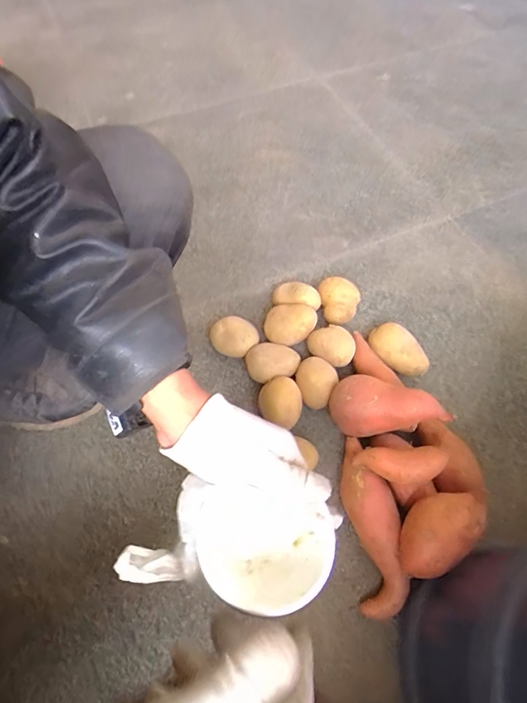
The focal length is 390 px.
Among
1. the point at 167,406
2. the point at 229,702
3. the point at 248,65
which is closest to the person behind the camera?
the point at 229,702

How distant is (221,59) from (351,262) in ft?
2.751

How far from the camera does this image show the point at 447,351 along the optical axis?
62.3 centimetres

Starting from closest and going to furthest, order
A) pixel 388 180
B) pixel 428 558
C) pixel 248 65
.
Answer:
pixel 428 558 → pixel 388 180 → pixel 248 65

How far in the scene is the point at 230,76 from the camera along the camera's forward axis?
1027 millimetres

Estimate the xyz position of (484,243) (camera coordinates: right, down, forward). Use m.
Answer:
(0.406, -0.198, 0.719)

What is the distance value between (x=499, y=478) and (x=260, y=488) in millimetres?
420

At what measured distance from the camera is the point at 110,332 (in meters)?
0.270

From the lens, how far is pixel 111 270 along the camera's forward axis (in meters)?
0.272

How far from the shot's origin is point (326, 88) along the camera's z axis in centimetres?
94.6

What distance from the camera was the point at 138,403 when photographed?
286 mm

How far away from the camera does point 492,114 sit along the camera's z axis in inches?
32.85

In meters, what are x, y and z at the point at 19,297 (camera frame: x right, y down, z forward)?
(-0.174, -0.039, 0.277)

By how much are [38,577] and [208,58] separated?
1307mm

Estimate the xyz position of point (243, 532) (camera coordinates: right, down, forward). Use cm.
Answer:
(-1.5, 13.0, 28.2)

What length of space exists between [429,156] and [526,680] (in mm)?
831

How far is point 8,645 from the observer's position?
455 millimetres

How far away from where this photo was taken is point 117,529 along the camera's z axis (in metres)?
0.509

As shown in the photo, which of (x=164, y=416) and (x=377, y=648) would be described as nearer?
(x=164, y=416)

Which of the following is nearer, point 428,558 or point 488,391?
point 428,558

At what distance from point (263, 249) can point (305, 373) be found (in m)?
0.286

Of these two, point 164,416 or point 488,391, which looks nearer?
point 164,416

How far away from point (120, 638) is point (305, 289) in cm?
51.5
